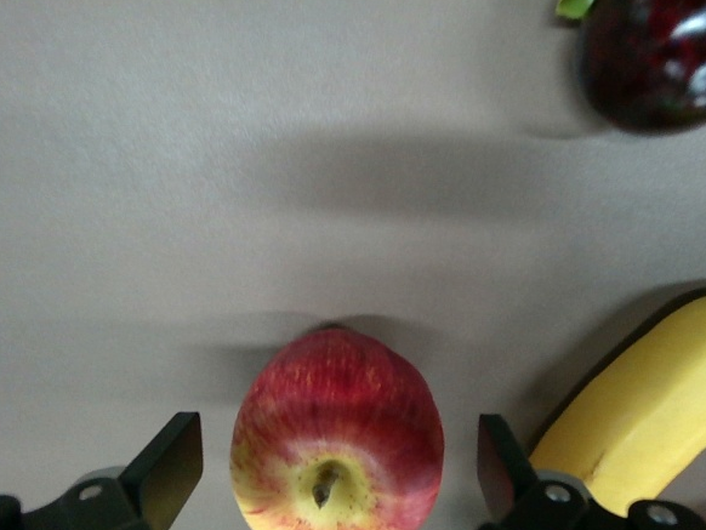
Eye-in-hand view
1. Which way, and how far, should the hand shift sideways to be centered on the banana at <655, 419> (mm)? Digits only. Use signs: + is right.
113
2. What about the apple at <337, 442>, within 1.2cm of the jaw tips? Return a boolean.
false
